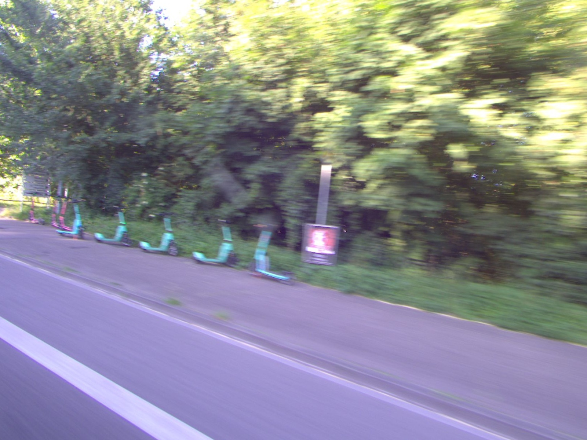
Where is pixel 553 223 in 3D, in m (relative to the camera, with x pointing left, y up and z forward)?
(-4.84, -0.05, 6.53)

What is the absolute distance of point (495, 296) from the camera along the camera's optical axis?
21.2 ft

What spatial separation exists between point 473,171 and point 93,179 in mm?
13769

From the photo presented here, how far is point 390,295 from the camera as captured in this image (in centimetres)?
713

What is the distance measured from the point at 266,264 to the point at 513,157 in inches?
208

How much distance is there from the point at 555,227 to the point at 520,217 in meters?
1.28

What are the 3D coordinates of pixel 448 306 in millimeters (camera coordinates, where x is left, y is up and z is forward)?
(-2868, -1549, 6552)

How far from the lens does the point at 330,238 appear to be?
8401mm

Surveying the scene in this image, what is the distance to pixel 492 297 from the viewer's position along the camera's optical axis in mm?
6512

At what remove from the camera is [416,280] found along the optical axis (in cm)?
795

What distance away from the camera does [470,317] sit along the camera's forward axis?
6282mm

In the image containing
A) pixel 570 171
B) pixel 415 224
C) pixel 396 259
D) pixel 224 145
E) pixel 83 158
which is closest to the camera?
pixel 570 171

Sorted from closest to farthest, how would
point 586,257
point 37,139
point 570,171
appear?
point 570,171
point 586,257
point 37,139

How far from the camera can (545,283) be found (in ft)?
22.5

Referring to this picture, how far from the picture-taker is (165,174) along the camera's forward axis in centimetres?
1411

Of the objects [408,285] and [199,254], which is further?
[199,254]

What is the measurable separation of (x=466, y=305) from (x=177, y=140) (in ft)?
37.1

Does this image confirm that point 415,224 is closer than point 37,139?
Yes

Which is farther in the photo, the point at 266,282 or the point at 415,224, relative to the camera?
the point at 415,224

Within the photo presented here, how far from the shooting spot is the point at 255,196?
10641 mm

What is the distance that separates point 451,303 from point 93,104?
12869 millimetres

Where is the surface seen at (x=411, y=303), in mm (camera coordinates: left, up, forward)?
(-2280, -1562, 6878)

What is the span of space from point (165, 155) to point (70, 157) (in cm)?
332
